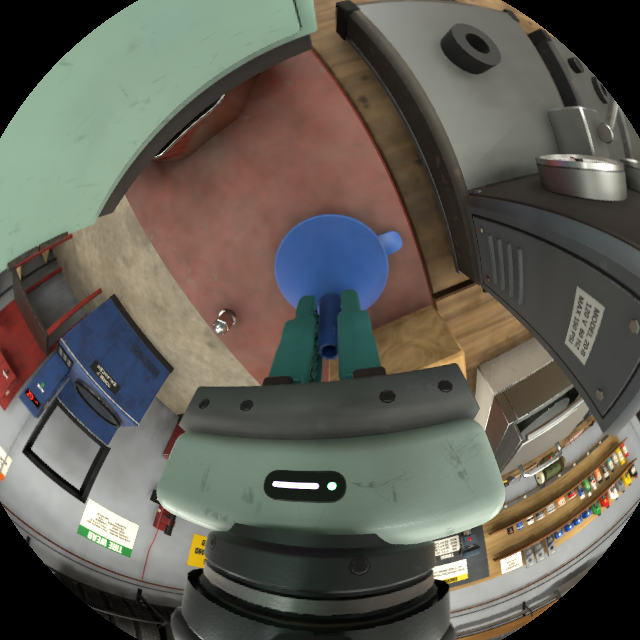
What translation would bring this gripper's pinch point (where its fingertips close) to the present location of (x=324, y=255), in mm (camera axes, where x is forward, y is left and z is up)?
(16, 4, 44)

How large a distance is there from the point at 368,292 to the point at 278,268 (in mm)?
89

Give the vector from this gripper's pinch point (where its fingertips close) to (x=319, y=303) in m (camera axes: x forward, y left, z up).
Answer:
(0.005, 0.008, 0.005)

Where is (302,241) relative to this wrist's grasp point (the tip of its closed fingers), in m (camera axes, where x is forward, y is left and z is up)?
(0.030, 0.023, 0.061)

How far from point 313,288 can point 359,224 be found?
78 mm

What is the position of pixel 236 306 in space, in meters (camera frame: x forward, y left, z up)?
(0.259, 0.102, 0.017)

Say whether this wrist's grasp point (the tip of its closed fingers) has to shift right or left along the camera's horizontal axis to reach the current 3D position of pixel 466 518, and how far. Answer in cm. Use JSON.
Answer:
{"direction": "right", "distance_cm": 2.3}

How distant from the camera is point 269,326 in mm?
272

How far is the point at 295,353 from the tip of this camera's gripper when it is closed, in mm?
63

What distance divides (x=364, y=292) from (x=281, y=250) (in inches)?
3.45

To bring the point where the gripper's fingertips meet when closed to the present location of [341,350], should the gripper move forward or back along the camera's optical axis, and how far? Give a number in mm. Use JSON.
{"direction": "back", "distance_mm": 58}

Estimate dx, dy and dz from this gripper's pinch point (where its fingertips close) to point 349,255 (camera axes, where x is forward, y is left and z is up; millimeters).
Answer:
(18, -16, 45)

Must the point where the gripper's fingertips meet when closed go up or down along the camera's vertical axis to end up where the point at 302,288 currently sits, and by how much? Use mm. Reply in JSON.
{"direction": "up", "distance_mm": 19}

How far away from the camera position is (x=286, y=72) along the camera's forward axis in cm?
11.4

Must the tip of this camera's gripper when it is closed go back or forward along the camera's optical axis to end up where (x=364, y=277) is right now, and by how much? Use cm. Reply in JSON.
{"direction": "forward", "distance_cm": 2.5}

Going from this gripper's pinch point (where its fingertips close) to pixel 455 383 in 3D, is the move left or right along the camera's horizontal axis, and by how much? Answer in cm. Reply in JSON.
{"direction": "right", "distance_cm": 3.3}

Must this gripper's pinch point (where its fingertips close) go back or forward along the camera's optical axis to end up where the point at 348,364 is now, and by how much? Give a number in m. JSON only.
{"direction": "back", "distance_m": 0.067}

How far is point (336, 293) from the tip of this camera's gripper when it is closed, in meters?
0.014

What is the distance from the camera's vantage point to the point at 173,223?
0.202 m

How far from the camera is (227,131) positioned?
14.9 cm
